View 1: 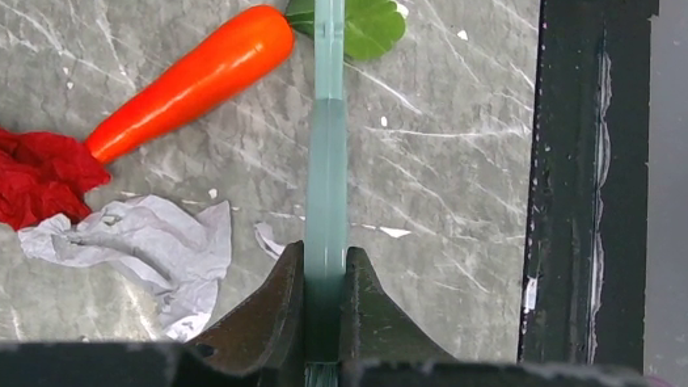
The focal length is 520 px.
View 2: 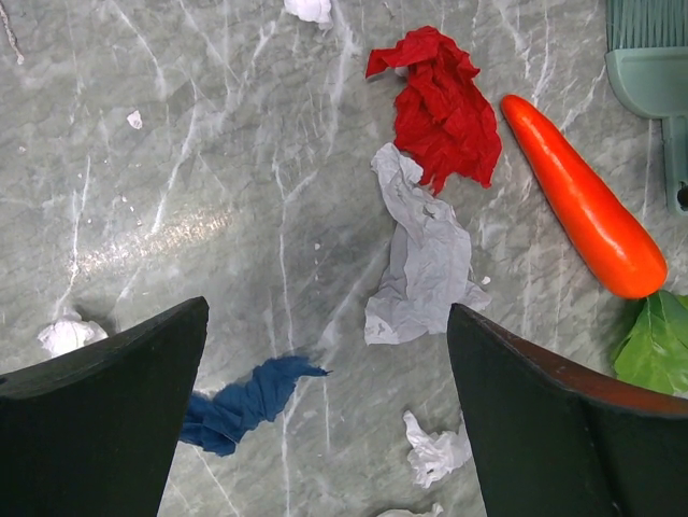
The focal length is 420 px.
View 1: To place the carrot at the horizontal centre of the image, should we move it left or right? right
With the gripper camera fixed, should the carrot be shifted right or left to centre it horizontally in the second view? left
